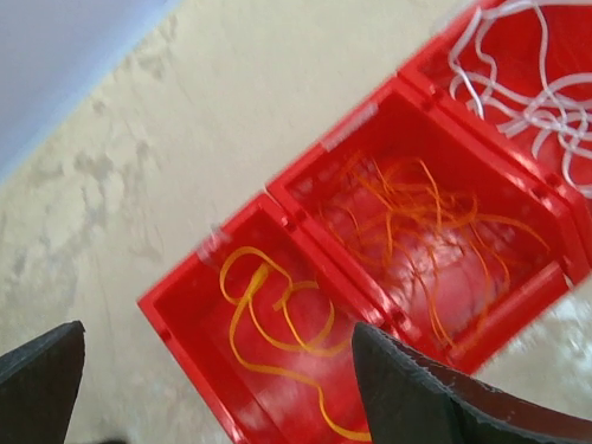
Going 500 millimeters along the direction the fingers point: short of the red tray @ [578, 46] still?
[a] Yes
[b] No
[b] No
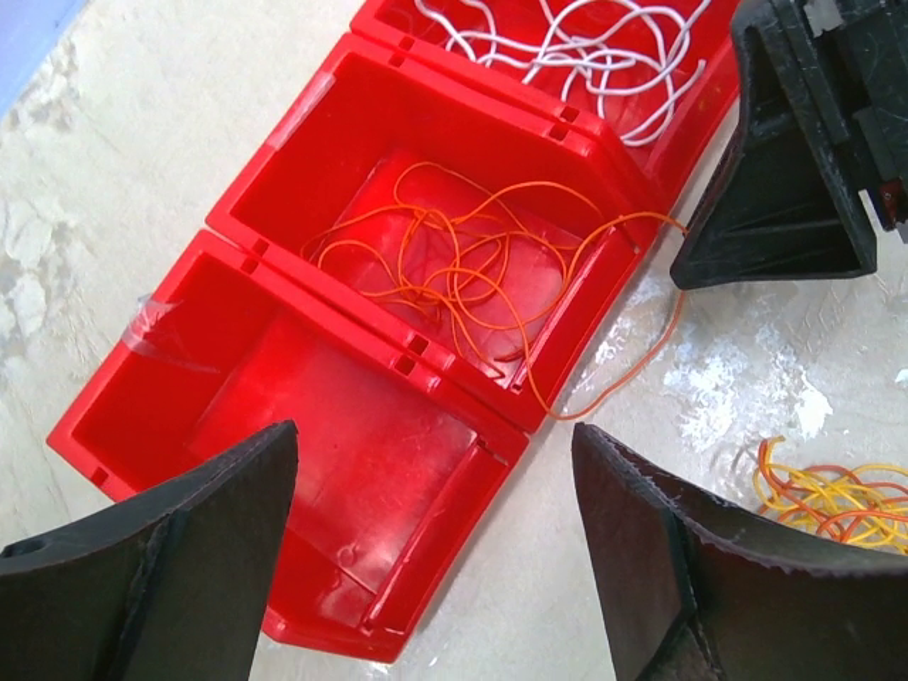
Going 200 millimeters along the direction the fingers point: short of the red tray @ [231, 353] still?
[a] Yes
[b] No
[b] No
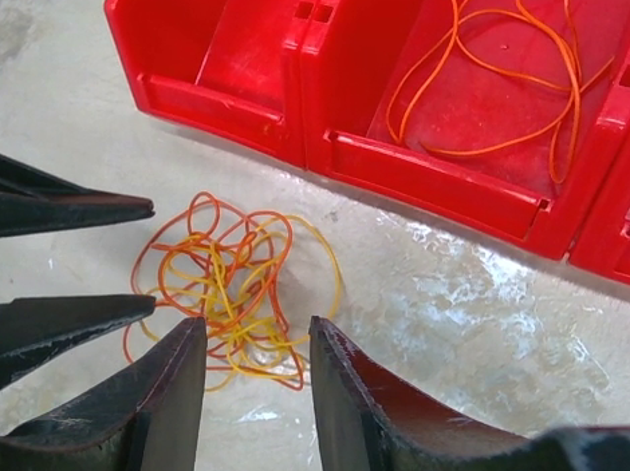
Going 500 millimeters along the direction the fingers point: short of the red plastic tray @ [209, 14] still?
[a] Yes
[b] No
[b] No
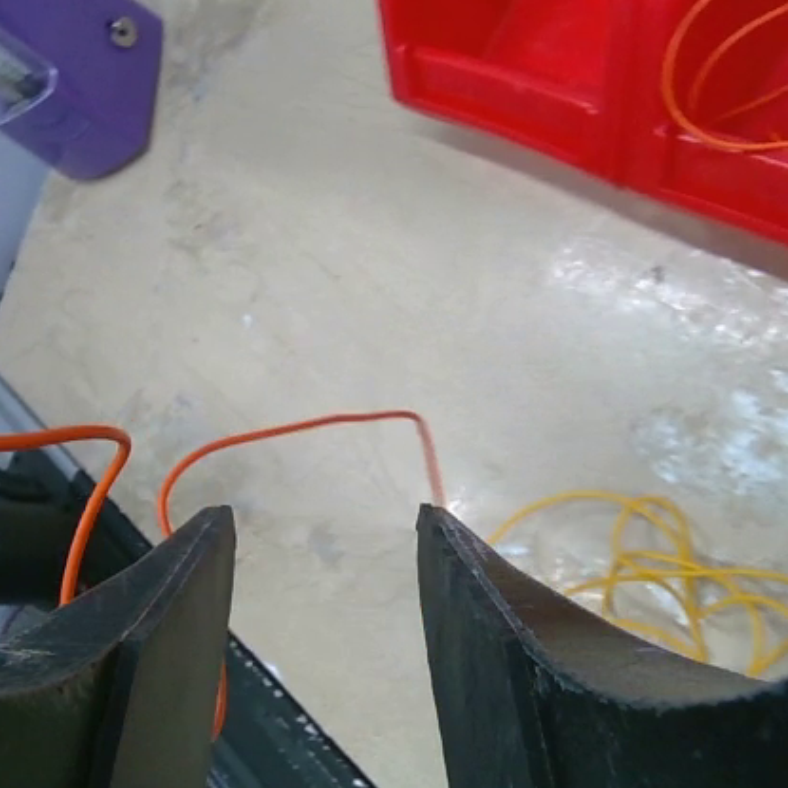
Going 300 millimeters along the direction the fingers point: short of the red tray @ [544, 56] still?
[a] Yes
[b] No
[b] No
